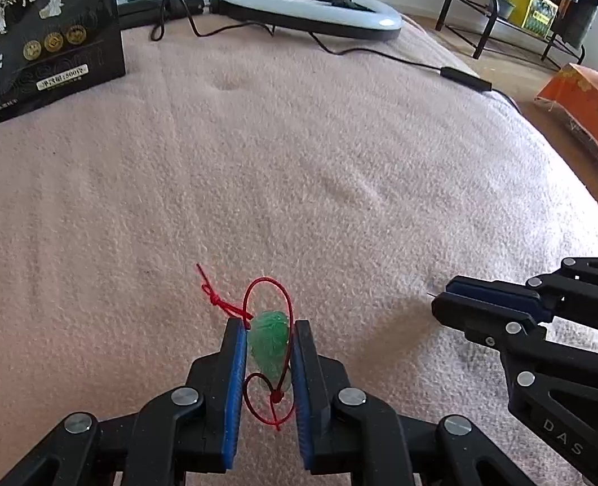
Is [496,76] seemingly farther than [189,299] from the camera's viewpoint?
Yes

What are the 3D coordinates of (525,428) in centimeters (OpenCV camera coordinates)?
(12.9, 10.2, 14.2)

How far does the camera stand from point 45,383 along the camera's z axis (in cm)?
11.3

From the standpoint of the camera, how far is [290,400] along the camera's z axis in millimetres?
134

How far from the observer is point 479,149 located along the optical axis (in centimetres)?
27.3

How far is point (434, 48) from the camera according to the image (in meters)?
0.421

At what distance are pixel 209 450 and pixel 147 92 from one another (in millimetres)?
263

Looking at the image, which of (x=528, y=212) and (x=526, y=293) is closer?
(x=526, y=293)

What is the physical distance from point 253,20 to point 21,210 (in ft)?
1.027

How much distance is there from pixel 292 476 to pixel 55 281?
143mm

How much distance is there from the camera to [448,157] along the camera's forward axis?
10.00 inches

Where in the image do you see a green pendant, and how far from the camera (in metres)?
[270,344], 0.119 metres

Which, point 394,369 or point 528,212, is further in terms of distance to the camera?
point 528,212

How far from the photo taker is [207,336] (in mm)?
144

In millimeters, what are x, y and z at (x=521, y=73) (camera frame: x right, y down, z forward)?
(1328, -974, 1544)

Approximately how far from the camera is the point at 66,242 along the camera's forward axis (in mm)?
154

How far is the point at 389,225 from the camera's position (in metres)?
0.201

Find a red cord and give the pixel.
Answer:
(264, 295)

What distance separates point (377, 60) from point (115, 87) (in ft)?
0.890
